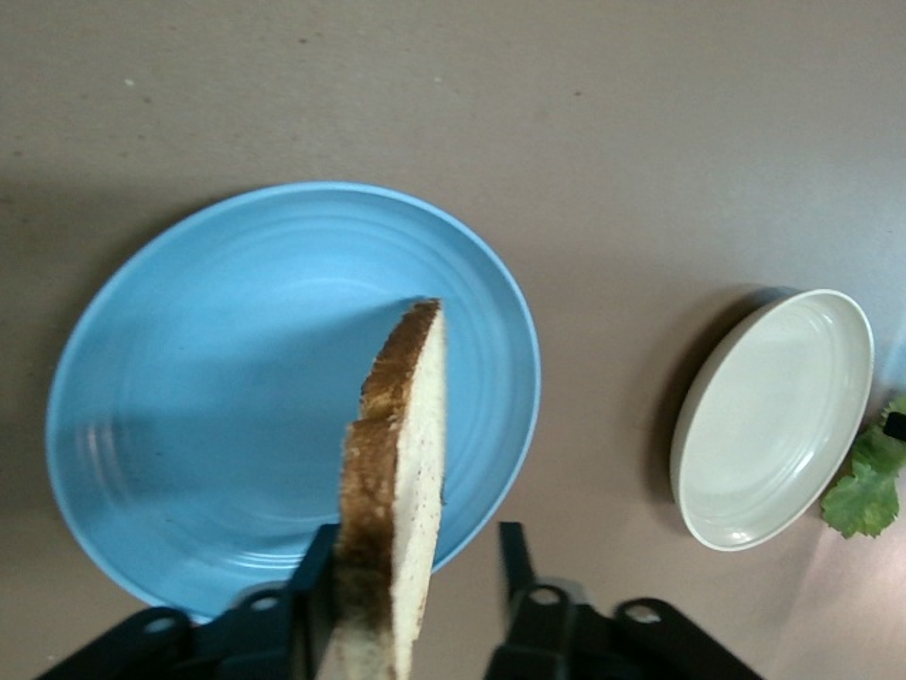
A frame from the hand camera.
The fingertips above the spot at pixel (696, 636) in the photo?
yes

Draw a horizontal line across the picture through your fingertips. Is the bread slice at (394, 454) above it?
yes

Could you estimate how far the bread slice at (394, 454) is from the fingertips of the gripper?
1.9 in

